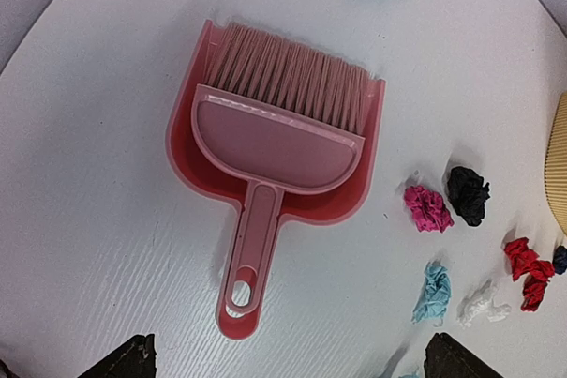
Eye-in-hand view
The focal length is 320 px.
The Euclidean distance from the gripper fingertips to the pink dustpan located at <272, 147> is 14 centimetres.
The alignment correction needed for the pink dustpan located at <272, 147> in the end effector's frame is 1 centimetre to the left and 3 centimetres up.
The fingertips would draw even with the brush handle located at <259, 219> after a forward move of 11 centimetres.
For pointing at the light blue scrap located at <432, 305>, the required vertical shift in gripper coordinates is down.
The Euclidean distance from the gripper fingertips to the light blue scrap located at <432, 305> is 20 centimetres.
